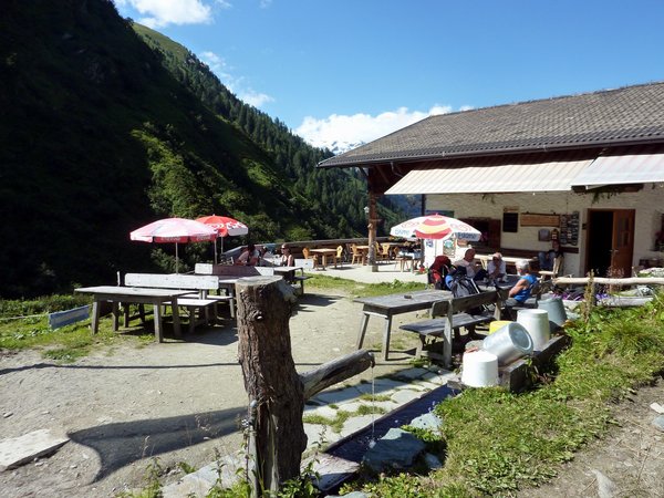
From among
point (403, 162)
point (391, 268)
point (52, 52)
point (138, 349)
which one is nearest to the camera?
point (138, 349)

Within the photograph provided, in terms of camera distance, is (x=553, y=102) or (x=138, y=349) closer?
(x=138, y=349)

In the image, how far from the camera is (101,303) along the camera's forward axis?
8.07 metres

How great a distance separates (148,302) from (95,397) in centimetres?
248

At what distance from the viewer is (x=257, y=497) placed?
9.29 feet

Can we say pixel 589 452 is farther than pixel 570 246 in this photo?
No

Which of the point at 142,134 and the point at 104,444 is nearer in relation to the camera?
the point at 104,444

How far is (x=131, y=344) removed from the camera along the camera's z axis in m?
7.35

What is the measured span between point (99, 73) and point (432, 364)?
177 feet

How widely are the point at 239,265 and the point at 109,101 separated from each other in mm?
45036

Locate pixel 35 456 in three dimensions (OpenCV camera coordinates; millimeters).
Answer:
(-2411, 1690, 3893)

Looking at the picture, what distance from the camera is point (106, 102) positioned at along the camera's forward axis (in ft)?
156

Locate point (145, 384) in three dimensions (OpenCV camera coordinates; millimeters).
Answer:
(-2166, 1574, 5551)

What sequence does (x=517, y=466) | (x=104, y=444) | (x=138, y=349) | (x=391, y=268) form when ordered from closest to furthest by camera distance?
1. (x=517, y=466)
2. (x=104, y=444)
3. (x=138, y=349)
4. (x=391, y=268)

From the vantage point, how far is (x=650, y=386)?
4754 mm

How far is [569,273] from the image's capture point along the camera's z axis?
1244 cm

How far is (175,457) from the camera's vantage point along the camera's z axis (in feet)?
12.6

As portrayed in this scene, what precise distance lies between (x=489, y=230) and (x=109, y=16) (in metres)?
65.1

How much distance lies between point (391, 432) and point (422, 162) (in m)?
11.9

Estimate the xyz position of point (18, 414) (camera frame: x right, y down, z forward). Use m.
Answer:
(-3.12, 1.64, 4.75)

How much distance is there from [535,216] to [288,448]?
11778mm

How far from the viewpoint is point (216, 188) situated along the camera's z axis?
164 ft

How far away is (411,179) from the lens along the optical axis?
13852 mm
